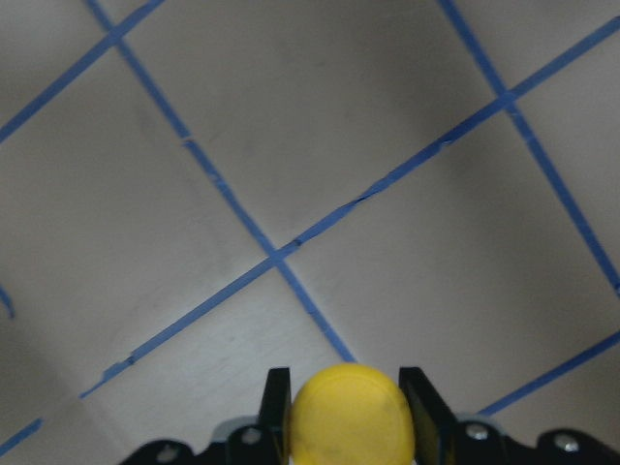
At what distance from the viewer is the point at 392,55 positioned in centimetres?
37.3

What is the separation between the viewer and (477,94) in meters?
0.38

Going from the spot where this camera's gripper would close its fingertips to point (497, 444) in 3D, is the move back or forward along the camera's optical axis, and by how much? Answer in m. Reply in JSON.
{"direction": "back", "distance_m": 0.052}

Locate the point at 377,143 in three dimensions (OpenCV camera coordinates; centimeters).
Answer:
(5.7, -7.8, 39.0)

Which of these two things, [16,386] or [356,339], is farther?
[16,386]

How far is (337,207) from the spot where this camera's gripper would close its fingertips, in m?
0.26

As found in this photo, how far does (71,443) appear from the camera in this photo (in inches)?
18.59

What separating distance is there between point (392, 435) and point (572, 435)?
4.8cm

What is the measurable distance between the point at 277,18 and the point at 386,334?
296 millimetres

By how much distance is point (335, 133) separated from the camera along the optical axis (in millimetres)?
389

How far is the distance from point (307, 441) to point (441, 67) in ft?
1.09

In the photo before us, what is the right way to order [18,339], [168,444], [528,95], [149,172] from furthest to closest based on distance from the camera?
1. [18,339]
2. [149,172]
3. [528,95]
4. [168,444]

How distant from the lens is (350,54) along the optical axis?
0.38 metres

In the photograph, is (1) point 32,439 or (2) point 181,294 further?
(1) point 32,439

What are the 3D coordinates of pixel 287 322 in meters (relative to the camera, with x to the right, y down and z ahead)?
(-0.023, 0.084, 0.430)

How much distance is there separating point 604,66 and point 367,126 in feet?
0.65

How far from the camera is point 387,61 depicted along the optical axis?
1.229 feet

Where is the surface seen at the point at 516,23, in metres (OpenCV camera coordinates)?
(0.167, -0.171, 0.363)

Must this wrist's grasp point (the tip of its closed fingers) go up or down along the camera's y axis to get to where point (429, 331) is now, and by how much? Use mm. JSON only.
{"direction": "down", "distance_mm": 34}

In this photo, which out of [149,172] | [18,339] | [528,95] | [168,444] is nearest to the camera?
[168,444]

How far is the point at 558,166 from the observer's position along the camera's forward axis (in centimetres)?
38.7

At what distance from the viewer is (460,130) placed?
1.261 feet

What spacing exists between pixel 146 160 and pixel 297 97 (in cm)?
14.6

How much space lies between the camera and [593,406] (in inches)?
17.06

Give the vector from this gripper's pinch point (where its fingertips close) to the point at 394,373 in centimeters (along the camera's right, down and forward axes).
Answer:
(6.9, 7.7, 27.5)

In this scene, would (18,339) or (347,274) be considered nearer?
(347,274)

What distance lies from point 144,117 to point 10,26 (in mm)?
134
